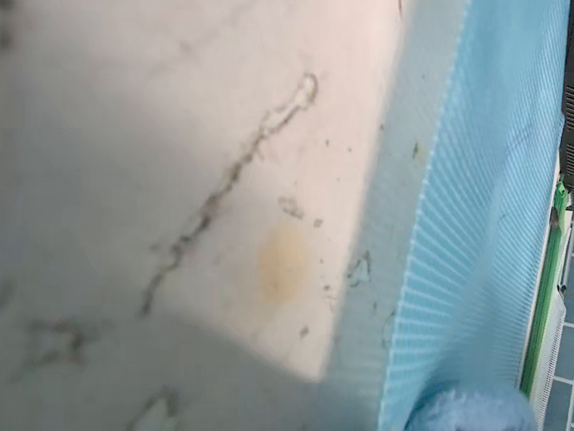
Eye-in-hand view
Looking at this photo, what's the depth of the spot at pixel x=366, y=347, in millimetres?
The spot at pixel x=366, y=347 sits about 92 millimetres away.
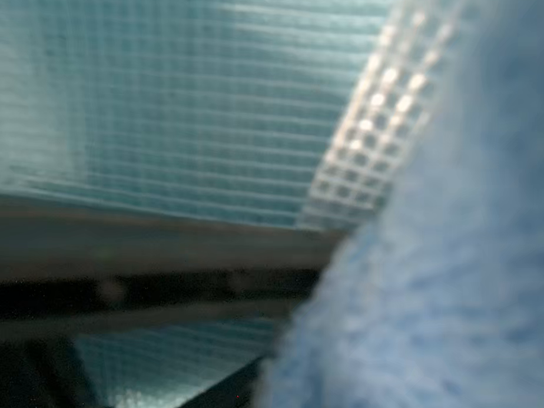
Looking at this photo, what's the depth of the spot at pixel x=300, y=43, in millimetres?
The spot at pixel x=300, y=43 sits about 73 millimetres away.
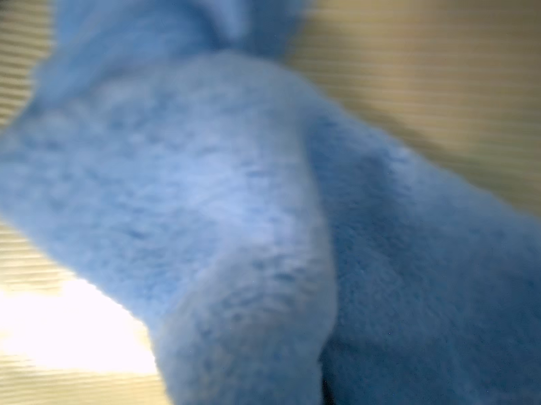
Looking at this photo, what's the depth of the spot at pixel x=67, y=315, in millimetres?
The spot at pixel x=67, y=315 sits about 126 millimetres away.
